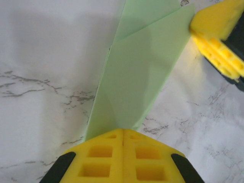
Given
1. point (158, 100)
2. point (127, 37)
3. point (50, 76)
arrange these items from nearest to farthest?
point (50, 76) → point (127, 37) → point (158, 100)

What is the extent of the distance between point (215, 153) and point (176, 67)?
15.1 cm

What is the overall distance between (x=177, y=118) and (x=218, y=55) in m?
0.064

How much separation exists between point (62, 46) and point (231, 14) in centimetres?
11.1

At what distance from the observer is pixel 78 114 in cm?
7.7

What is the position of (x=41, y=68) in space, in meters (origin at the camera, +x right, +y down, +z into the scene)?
(-0.035, -0.010, 0.065)

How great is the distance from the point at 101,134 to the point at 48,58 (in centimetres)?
5.0

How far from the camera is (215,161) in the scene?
20.3 cm

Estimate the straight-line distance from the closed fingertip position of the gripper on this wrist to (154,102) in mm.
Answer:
37

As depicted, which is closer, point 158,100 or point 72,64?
point 72,64

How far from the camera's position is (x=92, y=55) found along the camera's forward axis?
79 mm

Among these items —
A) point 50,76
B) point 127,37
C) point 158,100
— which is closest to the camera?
point 50,76

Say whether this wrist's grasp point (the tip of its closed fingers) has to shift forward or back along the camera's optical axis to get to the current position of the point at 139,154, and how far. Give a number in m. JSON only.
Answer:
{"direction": "back", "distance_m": 0.024}

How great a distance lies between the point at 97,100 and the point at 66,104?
1.7 cm

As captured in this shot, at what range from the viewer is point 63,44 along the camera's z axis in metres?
0.070

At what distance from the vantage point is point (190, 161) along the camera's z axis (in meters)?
0.156

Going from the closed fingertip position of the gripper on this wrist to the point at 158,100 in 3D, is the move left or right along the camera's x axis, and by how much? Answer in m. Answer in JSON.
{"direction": "right", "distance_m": 0.028}

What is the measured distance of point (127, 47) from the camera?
3.63 inches

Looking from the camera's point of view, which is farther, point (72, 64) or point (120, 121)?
point (120, 121)

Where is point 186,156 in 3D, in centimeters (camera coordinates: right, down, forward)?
(6.6, 6.7, 15.0)

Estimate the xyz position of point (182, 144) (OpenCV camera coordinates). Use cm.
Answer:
(5.9, 5.3, 14.4)

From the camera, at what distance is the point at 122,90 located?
0.307ft

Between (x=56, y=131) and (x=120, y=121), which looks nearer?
(x=56, y=131)

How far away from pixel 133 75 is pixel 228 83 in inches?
7.04

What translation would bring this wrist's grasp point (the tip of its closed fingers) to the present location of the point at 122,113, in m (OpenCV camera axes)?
(0.000, -0.015, 0.001)

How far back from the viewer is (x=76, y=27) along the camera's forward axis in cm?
7.3

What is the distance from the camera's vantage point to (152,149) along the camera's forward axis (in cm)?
7.0
